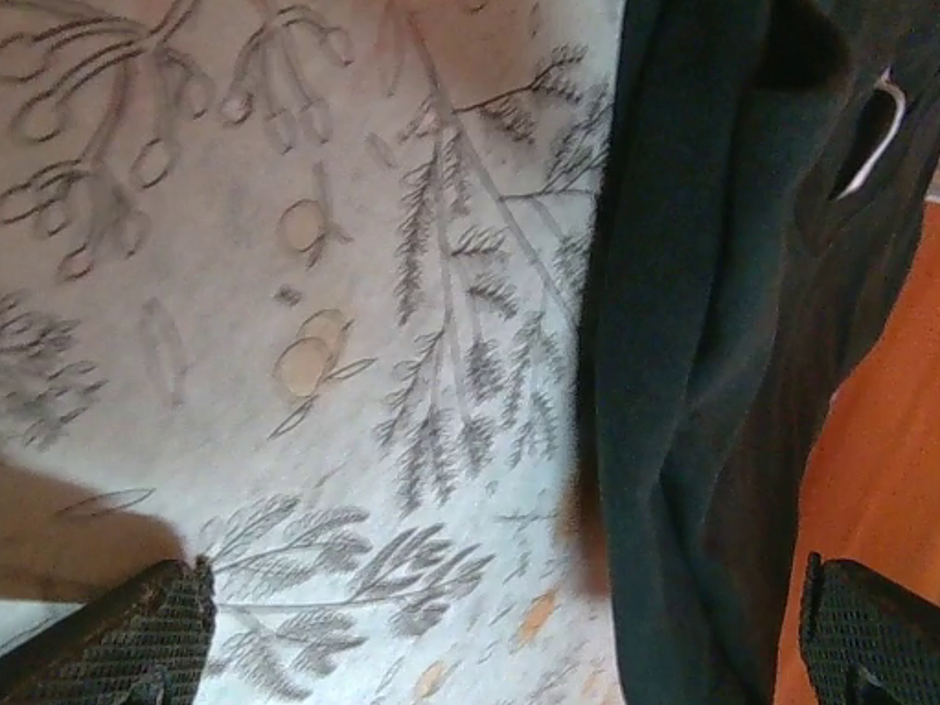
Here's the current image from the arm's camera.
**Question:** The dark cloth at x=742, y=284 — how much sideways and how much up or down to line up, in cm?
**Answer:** 4.7 centimeters right, 2.1 centimeters up

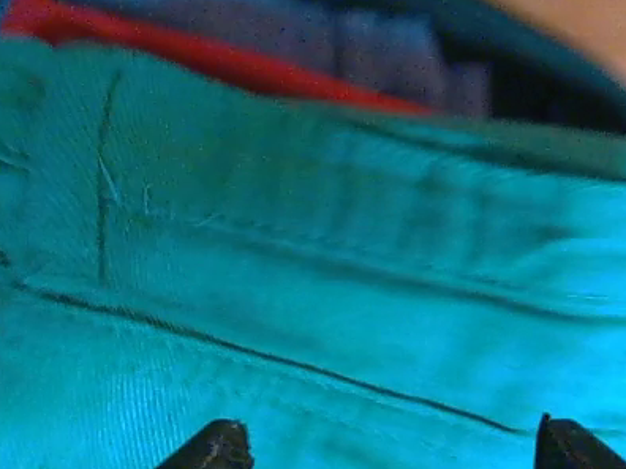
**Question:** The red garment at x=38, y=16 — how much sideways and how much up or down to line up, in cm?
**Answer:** 9.7 centimeters left, 5.2 centimeters up

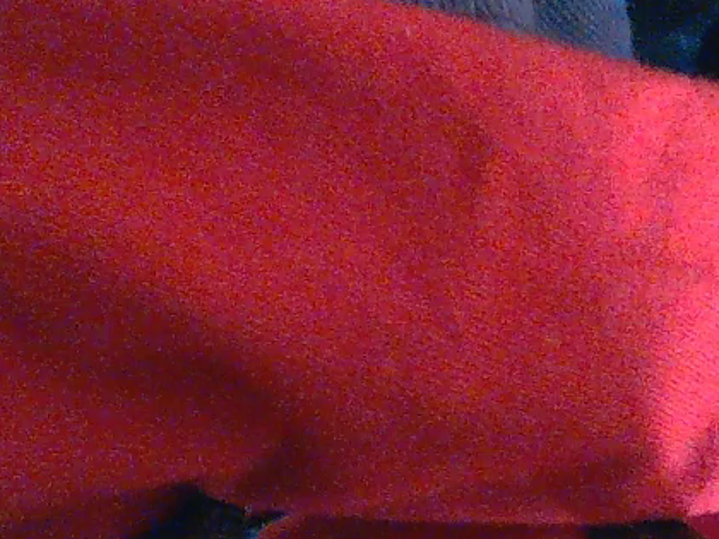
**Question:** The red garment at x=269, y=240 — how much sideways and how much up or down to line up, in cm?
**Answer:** 1.6 centimeters left, 4.5 centimeters up

